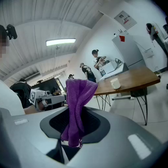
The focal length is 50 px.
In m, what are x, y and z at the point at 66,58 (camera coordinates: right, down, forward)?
(-1.322, -2.027, 3.487)

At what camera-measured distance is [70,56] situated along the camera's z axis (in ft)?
11.426

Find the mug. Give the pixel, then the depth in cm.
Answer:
(115, 83), 49.7 cm

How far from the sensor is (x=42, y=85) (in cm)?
160.9

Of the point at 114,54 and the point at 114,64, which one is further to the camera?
the point at 114,54

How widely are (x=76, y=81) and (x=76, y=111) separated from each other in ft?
0.197

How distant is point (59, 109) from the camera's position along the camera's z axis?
0.077 m

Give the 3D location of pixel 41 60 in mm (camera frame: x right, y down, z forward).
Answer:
(-2035, -1148, 1762)

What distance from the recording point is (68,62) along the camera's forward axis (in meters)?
4.207

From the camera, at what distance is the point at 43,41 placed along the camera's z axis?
3.619 feet

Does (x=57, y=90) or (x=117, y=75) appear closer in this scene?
(x=117, y=75)

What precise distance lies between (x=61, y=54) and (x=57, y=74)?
2800mm

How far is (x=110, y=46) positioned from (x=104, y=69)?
1170mm

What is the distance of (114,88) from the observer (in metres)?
0.511

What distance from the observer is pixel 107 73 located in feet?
4.821

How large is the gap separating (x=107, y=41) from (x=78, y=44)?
5.840 feet

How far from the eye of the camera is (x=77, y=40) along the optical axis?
2.174m

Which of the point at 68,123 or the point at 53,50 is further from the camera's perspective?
the point at 53,50
